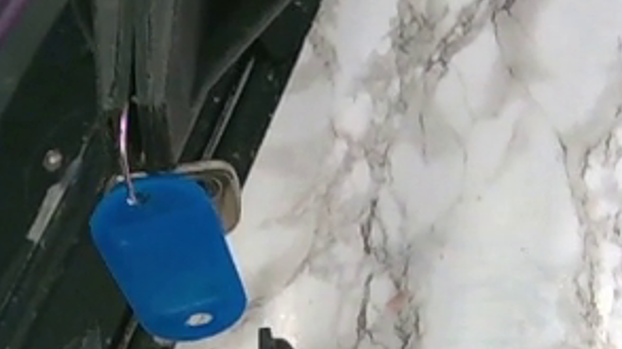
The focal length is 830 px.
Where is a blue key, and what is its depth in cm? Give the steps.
Pixel: (168, 267)
Edge pixels: (99, 252), (228, 244)
Size in pixels = sqrt((228 - 99)^2 + (252 - 244)^2) = 129 px
Physical size: about 2.2 cm
Distance = focal length * physical size / size in pixels = 830 * 2.2 / 129 = 14.2 cm
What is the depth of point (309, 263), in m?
0.392
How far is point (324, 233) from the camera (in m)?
0.399
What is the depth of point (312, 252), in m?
0.395
